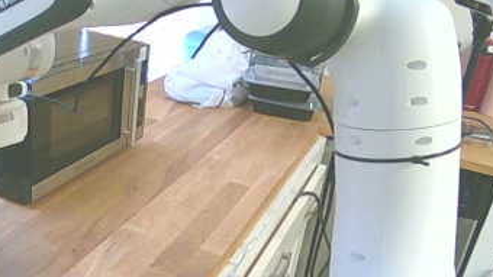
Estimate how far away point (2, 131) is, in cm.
87.3
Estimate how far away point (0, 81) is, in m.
0.70
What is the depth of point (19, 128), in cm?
90.1
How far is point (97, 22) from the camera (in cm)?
59.5
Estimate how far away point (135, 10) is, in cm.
58.6
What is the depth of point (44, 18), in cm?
57.7
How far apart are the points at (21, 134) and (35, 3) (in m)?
0.36
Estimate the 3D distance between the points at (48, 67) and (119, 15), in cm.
20.0
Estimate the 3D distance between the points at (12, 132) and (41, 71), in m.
0.17
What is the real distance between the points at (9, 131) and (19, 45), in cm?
29.5
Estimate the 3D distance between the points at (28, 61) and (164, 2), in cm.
22.3
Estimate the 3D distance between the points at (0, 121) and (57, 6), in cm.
34.3
